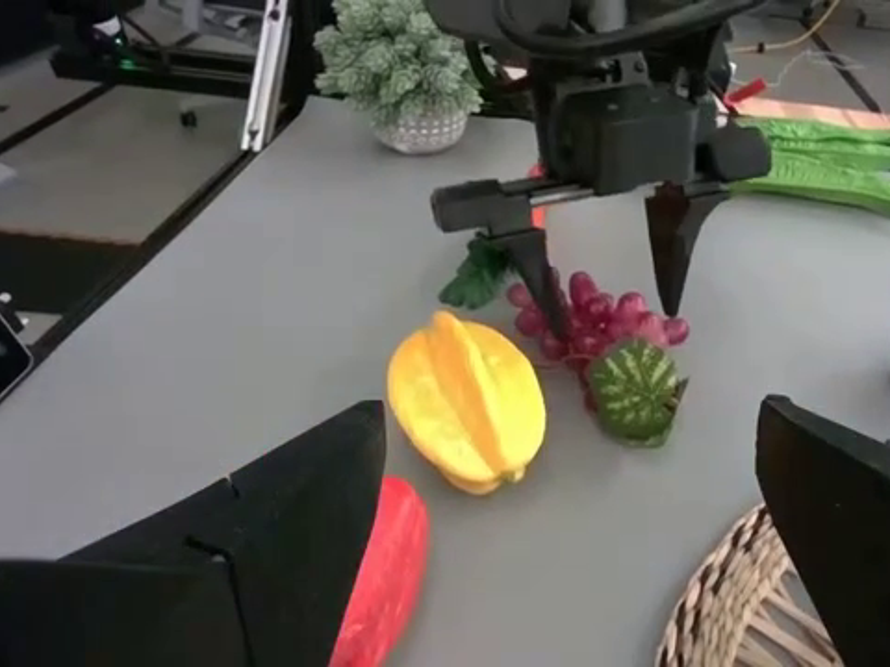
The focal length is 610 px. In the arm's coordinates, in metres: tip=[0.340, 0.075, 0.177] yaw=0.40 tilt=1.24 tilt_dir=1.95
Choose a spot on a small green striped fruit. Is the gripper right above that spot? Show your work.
Small green striped fruit: at (640, 391)
Going straight down, the gripper lands: below the image
Gap right in the image ≈ 0.057 m
Gap up in the image ≈ 0.150 m
Image right, in the arm's axes = (cos(yaw), sin(yaw)) = (cos(0.40), sin(0.40)) = (0.921, 0.389)
Image up, in the arm's axes = (-sin(yaw), cos(yaw)) = (-0.389, 0.921)
Move = gap right × image right + gap up × image up = 0.057 × (0.921, 0.389) + 0.150 × (-0.389, 0.921) = (-0.006, 0.160) m
New position = tip + move = (0.340, 0.075) + (-0.006, 0.160) = (0.334, 0.235) m
Length of the move = √((-0.006)² + 0.160²) = 0.160 m
Lined up (within 0.02 m)? 0.160 ≥ 0.02, so no
